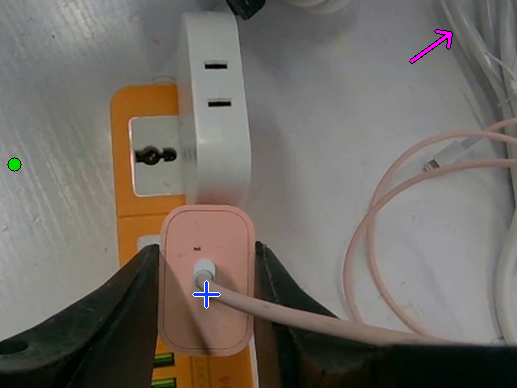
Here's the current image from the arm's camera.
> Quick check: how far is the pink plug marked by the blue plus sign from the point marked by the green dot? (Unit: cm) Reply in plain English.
My estimate is 15.3 cm.
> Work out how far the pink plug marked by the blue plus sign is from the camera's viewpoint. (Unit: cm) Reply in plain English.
10.3 cm, roughly.
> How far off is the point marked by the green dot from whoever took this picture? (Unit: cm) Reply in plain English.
Estimated at 21.4 cm.
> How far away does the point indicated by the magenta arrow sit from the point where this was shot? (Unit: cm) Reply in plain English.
The camera is 27.7 cm from the point indicated by the magenta arrow.
